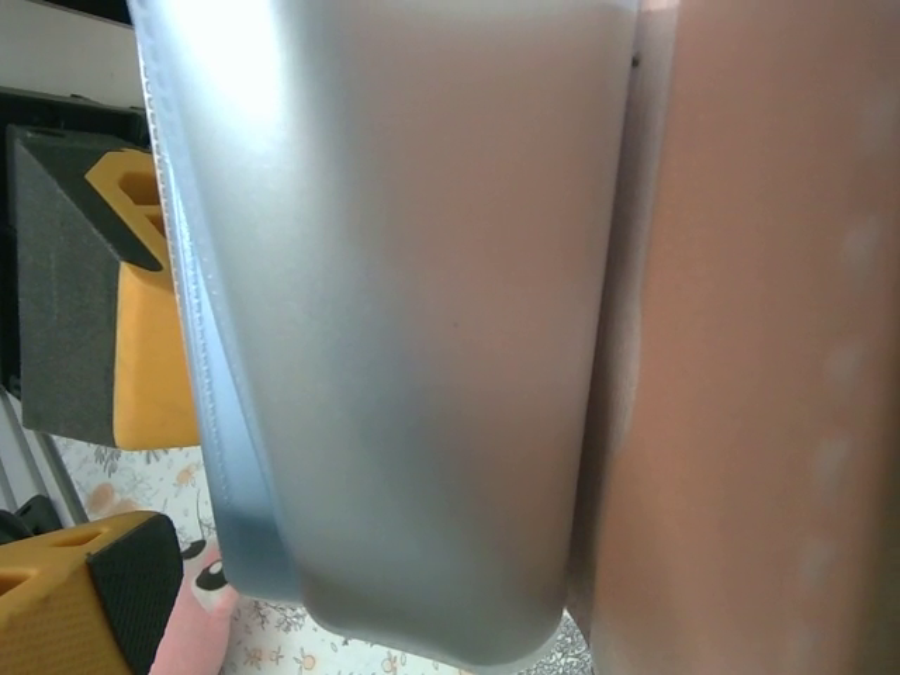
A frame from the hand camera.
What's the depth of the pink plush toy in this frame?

around 33.5 cm

